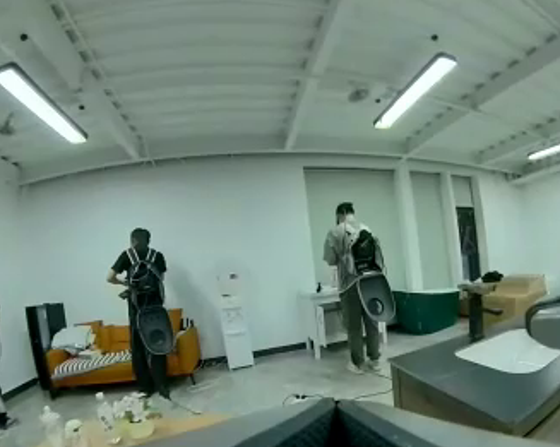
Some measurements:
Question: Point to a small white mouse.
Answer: I can't tell, because I don't see any small white mouse.

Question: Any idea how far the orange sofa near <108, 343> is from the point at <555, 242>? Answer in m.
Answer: ~7.10 m

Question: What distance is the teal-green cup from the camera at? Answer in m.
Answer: This image doesn't seem to have a teal-green cup in it.

